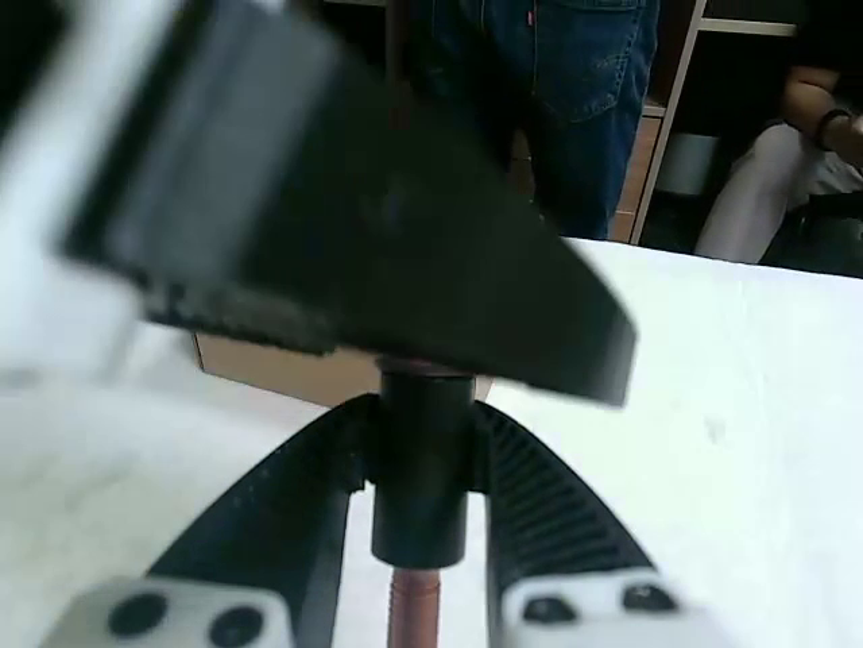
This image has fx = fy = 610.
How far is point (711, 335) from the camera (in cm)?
38.1
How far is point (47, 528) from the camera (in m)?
0.252
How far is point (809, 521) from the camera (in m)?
0.270
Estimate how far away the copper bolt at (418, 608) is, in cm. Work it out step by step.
Real size ~ 1.0 cm
Edge pixels: (389, 607), (436, 610)
Size in pixels = sqrt((436 - 389)**2 + (610 - 607)**2) = 47 px
Depth = focal length * real size / size in pixels = 610 * 1.0 / 47 = 13.0 cm
